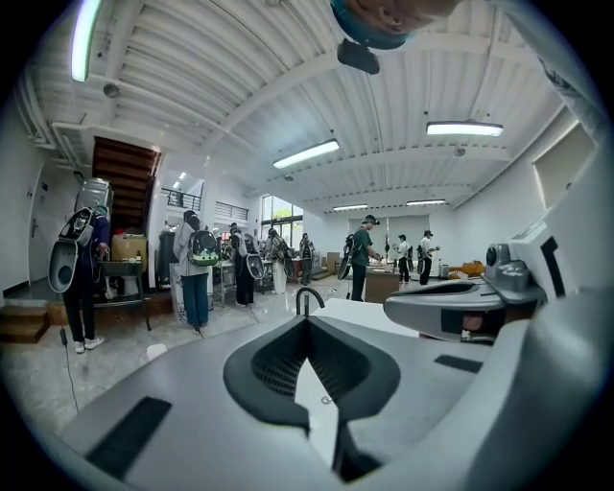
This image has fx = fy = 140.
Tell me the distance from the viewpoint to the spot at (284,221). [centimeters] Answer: Depth: 512 cm.
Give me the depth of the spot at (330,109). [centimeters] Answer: Its depth is about 149 cm.
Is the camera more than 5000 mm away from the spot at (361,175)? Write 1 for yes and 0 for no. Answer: 0
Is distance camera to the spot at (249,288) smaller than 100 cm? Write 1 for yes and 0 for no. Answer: 0
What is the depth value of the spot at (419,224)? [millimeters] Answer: 4351 mm, roughly.
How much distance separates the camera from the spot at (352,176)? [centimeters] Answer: I'd estimate 330 cm.
